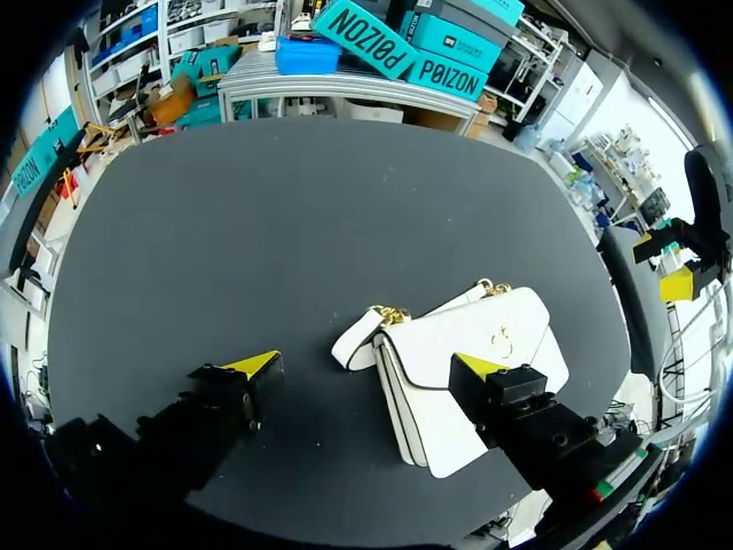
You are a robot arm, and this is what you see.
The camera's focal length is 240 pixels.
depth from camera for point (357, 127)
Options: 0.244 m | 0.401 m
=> 0.401 m
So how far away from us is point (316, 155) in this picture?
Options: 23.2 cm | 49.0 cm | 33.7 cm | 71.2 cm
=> 33.7 cm
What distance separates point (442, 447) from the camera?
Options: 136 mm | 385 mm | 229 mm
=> 136 mm
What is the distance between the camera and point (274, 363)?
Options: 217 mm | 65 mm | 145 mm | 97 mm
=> 97 mm
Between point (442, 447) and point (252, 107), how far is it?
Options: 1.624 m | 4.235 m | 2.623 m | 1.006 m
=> 1.624 m
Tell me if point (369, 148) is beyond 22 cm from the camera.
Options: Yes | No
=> Yes
